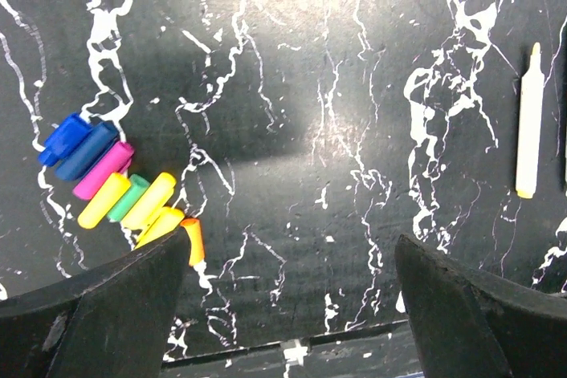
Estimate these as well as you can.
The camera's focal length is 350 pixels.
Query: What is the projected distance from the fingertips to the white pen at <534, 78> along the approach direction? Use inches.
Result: Approx. 5.0 inches.
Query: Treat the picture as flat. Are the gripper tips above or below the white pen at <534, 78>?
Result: In the picture, the gripper tips are below the white pen at <534, 78>.
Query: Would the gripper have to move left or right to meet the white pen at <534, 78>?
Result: I'm going with right.
